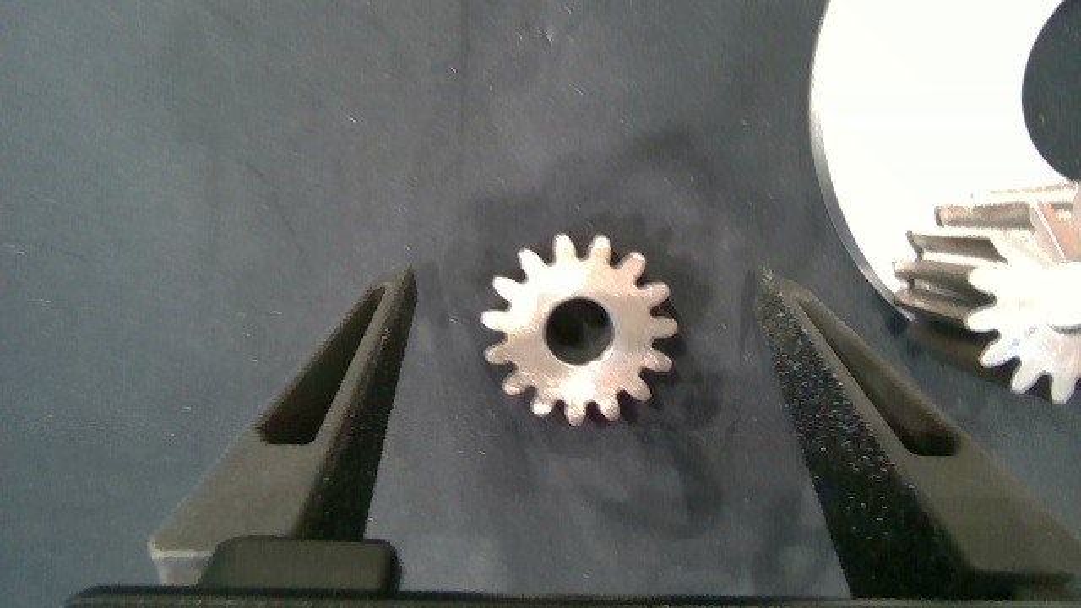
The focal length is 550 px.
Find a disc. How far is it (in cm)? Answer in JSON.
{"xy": [921, 137], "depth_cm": 12.5}
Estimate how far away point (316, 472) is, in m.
0.071
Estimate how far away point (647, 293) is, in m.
0.123
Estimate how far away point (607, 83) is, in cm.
13.3
